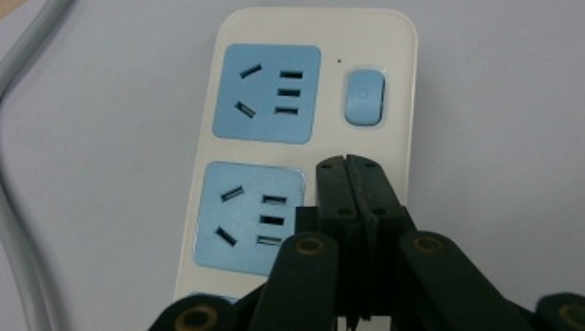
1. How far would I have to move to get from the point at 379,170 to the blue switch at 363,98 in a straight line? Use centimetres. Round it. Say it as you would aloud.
three centimetres
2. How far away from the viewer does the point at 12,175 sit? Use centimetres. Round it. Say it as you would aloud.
eighteen centimetres
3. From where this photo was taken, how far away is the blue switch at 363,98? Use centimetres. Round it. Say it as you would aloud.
eleven centimetres
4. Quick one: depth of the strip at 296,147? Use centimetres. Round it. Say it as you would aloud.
twelve centimetres
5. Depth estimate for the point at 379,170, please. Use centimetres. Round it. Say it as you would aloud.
nine centimetres
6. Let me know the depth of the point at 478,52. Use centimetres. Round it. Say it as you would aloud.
fourteen centimetres
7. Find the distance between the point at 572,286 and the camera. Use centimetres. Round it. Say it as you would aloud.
twelve centimetres
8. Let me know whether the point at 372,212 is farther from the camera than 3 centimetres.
yes
